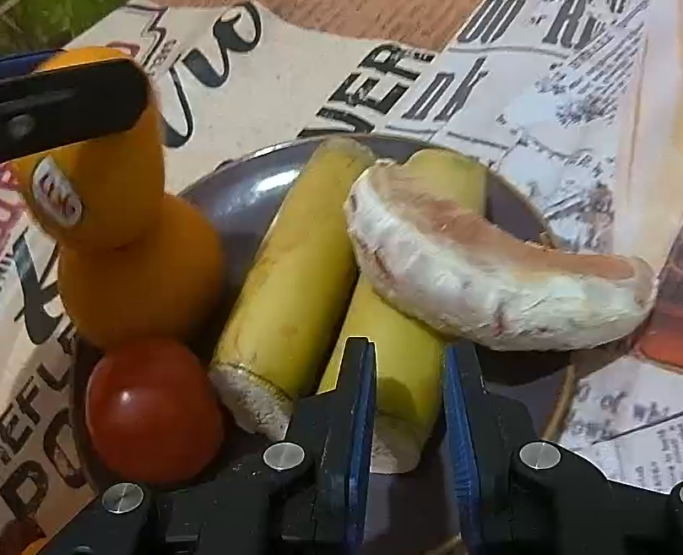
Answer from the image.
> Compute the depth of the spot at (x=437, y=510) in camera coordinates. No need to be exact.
Its depth is about 0.14 metres.
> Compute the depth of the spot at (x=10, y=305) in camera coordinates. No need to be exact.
Its depth is about 0.26 metres.
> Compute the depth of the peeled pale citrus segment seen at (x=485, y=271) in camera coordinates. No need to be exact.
Its depth is about 0.13 metres.
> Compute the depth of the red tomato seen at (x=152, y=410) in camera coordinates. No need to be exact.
Its depth is about 0.15 metres.
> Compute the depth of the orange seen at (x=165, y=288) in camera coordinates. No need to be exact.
Its depth is about 0.17 metres.
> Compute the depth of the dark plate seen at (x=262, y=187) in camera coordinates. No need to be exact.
Its depth is about 0.24 metres.
